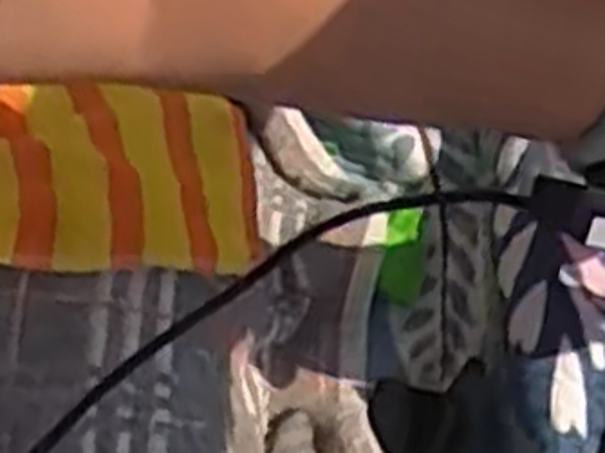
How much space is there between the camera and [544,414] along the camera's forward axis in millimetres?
592

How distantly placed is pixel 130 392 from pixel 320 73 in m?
0.159

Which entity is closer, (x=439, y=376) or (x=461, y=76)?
(x=461, y=76)

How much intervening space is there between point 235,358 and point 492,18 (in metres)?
0.237

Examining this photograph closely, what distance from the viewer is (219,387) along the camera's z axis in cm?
57.5

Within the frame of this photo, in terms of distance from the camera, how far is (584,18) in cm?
41.9

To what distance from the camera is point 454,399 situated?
63.2cm

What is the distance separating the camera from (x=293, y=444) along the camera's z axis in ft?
2.061

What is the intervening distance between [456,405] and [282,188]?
0.162m

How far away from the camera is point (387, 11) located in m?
0.467

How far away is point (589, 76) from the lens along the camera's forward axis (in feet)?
1.455

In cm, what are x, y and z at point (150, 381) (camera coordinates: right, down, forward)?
(-6.6, 6.7, 54.5)

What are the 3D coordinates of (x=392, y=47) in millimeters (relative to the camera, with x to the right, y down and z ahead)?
(35, -69, 483)

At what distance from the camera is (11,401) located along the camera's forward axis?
1.752 feet

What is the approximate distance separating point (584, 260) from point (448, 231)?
0.346 ft

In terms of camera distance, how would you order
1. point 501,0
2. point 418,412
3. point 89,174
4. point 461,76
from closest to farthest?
1. point 501,0
2. point 461,76
3. point 89,174
4. point 418,412

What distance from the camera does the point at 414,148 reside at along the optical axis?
736 millimetres

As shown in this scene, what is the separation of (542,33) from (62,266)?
0.246 m

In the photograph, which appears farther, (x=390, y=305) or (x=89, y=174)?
(x=390, y=305)

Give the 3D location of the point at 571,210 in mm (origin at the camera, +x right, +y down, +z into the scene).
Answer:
(102, -6, 477)

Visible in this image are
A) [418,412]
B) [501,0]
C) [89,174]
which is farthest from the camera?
[418,412]

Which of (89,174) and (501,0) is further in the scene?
(89,174)

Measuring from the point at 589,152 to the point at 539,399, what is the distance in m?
0.172
